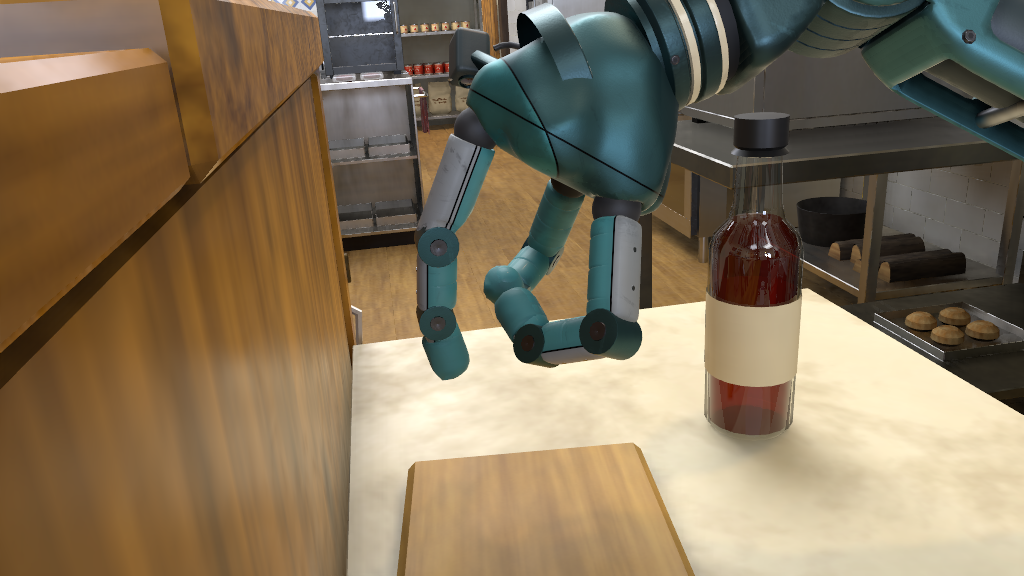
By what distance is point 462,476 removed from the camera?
1.445 ft

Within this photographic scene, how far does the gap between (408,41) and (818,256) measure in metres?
6.825

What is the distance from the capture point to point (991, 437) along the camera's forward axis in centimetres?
47.4

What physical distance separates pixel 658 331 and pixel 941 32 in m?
0.378

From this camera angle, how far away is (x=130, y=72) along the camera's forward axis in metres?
0.134

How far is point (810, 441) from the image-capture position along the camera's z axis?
1.583 feet

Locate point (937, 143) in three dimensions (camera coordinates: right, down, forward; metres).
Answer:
(0.910, -0.309, 1.651)

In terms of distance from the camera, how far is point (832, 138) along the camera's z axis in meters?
1.786

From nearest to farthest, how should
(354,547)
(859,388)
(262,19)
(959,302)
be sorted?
(262,19)
(354,547)
(859,388)
(959,302)

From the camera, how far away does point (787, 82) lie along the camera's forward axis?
5.795 ft

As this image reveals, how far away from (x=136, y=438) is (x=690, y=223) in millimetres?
3549

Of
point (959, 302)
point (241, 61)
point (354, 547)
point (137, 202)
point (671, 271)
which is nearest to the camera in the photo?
point (137, 202)

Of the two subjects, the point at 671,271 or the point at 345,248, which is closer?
the point at 671,271

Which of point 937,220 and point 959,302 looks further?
point 937,220

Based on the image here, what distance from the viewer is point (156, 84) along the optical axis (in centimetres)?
15.0

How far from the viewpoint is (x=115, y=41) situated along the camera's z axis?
0.523 feet

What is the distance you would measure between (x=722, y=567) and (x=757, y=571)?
0.016m

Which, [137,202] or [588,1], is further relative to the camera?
[588,1]

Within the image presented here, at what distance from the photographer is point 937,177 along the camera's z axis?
301.5 cm

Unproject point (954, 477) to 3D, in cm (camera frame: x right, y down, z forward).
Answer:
(25.1, 10.8, 43.8)

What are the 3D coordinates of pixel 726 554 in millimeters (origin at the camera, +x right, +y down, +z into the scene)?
(108, 134, 388)

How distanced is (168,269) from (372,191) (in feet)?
15.068

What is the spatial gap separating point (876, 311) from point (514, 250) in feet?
6.585
